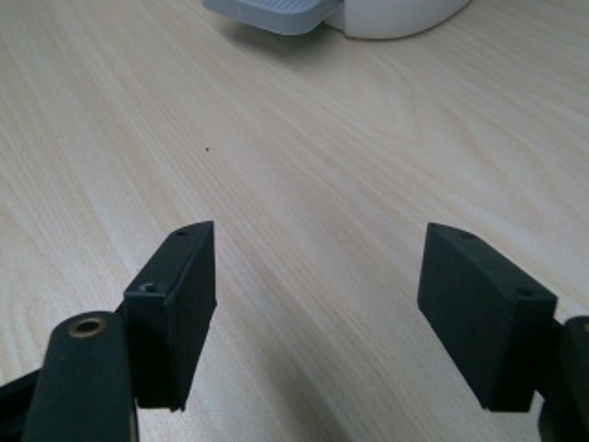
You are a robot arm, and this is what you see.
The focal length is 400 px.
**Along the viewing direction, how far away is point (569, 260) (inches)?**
6 in

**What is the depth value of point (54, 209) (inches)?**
7 in

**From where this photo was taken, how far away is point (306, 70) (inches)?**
8 in

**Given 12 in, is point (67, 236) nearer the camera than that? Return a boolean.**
True

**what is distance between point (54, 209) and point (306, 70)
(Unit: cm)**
13 cm

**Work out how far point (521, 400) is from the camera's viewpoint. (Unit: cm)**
7 cm

